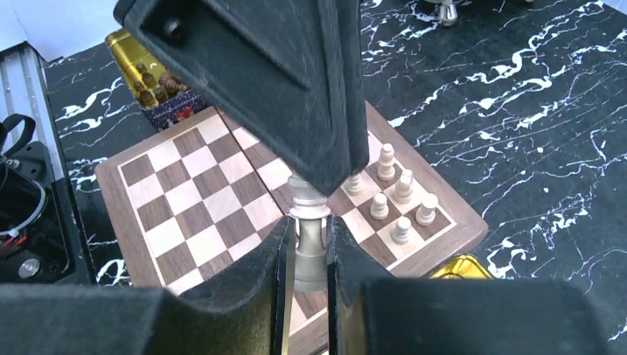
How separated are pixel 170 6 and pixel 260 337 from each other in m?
0.098

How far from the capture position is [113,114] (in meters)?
0.492

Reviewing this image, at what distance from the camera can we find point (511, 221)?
345mm

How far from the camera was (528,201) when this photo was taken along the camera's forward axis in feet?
1.159

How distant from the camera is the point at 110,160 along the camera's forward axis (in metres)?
0.417

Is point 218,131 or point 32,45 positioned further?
point 32,45

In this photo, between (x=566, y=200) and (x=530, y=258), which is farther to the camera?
(x=566, y=200)

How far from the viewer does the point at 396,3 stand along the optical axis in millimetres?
545

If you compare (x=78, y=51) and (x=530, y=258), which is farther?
(x=78, y=51)

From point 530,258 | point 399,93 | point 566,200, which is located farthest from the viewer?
point 399,93

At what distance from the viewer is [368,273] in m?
0.087

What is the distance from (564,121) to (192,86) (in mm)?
417

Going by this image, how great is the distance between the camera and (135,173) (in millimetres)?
402

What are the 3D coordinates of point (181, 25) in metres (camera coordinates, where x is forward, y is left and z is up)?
(0.120, 0.041, 0.047)

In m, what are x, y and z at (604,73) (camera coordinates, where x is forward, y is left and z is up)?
(0.426, -0.342, 0.122)

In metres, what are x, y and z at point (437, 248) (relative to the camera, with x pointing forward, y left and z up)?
(0.315, -0.105, -0.060)

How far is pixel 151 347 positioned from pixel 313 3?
10.9 cm

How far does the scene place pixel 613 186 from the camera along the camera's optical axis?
0.350 metres

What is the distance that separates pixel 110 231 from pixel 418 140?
0.337 m

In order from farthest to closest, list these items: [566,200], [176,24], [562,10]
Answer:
[562,10]
[566,200]
[176,24]

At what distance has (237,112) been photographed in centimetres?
12.5

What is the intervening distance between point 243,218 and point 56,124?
317mm

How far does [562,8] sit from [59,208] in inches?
26.51
